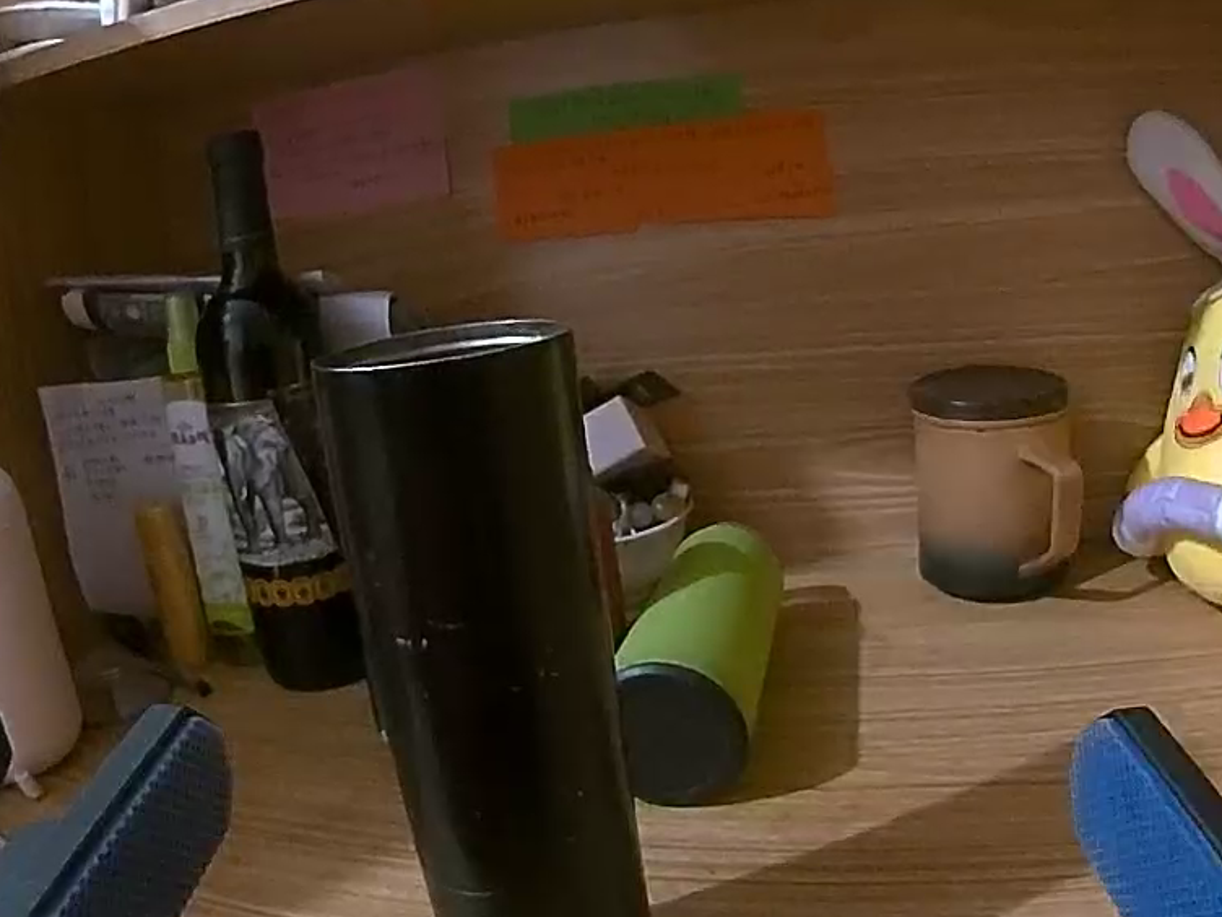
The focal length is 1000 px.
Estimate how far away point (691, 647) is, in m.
0.402
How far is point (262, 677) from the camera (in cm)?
54.3
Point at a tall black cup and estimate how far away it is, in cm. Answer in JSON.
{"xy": [452, 433], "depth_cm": 21.2}
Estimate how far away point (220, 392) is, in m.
0.479
